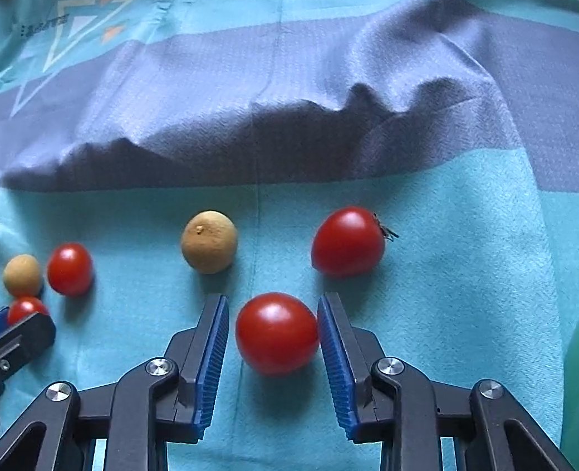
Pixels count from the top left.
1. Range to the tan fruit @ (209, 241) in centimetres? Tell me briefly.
Maybe 14.1 cm.
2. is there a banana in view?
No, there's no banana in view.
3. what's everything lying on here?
It's all lying on a wrinkled teal cloth with a wide greyish-blue band.
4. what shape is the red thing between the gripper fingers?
It's round, like a ball.
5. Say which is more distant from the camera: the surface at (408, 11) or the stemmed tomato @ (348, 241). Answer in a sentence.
The surface at (408, 11) is more distant.
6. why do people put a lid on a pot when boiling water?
A lid traps heat, so the water boils faster.
